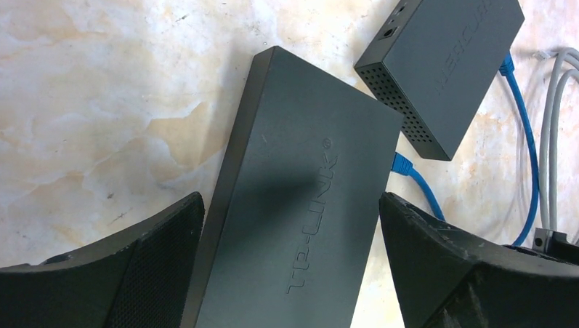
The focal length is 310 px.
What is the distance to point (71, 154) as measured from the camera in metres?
0.133

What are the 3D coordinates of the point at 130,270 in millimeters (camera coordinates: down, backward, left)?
(27, -80, 41)

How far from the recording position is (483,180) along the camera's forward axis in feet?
1.001

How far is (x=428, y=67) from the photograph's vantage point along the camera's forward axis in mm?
209

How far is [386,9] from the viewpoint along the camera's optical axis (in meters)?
0.218

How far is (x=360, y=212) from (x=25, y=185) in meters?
0.162

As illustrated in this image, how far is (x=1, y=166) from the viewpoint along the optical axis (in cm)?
12.1

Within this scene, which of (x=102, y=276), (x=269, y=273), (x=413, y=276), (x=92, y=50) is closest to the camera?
(x=102, y=276)

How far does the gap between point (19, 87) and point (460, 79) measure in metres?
0.258

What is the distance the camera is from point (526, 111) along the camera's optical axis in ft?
1.048

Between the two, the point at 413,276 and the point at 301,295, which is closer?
the point at 413,276

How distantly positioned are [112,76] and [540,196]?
445 mm

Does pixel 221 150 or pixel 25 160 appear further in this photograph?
pixel 221 150

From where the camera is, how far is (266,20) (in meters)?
0.173

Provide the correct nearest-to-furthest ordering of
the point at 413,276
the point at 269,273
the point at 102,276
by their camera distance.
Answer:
the point at 102,276 < the point at 413,276 < the point at 269,273

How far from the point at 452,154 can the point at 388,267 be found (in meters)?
0.099

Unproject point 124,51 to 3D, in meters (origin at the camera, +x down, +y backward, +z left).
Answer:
(-0.050, -0.139, 0.074)

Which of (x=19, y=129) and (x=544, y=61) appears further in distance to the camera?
(x=544, y=61)

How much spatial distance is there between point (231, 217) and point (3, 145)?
93 mm

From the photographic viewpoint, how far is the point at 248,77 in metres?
0.168

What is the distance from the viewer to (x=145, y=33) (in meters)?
0.143

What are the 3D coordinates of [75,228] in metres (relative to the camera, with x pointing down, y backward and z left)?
(0.028, -0.136, 0.093)

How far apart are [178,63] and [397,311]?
9.59 inches
